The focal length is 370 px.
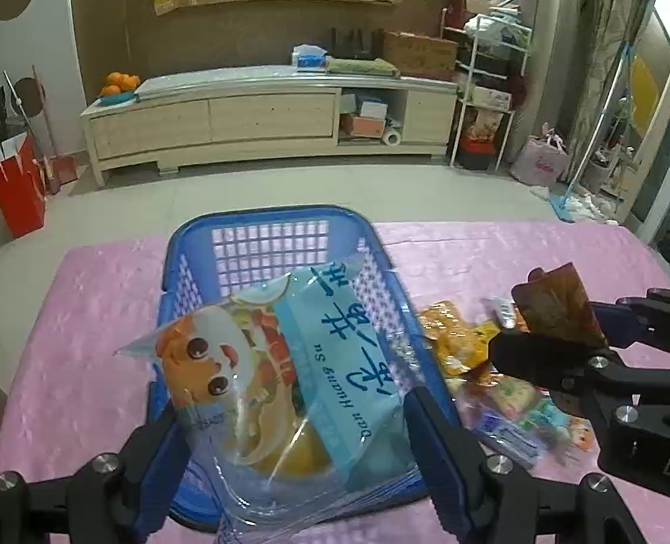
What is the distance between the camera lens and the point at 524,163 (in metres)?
1.749

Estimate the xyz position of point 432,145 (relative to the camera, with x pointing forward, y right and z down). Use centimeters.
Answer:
(177.3, 50.9, -65.1)

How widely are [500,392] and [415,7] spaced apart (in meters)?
1.961

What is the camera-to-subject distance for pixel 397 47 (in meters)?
1.463

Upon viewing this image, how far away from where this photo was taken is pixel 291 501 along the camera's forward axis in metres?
0.087

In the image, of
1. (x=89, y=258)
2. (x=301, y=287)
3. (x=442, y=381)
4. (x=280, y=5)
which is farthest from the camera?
(x=280, y=5)

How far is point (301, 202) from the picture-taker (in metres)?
1.428

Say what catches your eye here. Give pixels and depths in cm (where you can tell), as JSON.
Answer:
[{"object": "red bag", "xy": [17, 184], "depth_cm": 103.3}, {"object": "clear-and-blue snack bag", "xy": [288, 370]}, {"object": "blue basket", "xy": [270, 244], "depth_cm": 35.6}]

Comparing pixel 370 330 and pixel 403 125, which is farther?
pixel 403 125

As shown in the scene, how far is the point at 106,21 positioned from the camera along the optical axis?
4.044 feet

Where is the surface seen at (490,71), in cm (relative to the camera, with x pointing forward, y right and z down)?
(148.4, 77.2, -97.4)

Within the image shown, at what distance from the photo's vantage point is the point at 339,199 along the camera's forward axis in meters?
1.465

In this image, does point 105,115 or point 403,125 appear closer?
point 105,115

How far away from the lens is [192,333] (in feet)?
0.305

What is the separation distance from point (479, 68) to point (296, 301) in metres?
1.829

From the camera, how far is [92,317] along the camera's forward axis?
37.8 centimetres

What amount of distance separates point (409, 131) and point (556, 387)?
177.6cm

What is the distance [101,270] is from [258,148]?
1263mm
